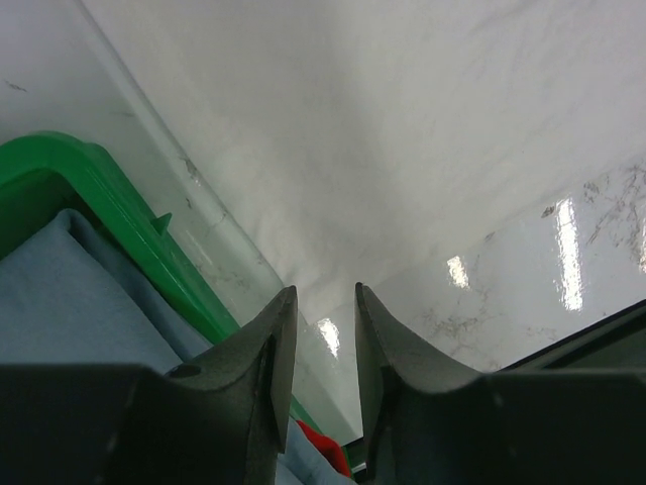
The camera sees the spot at (471, 143) at a depth of twenty-five centimetres.
The camera's distance to the spot at (573, 45) comes out to twenty-three centimetres.
Between the spot at (252, 449) and the spot at (615, 136), the one that lies farther from the camera is the spot at (615, 136).
Going straight from the spot at (471, 143) to the spot at (573, 45) covers eight centimetres.
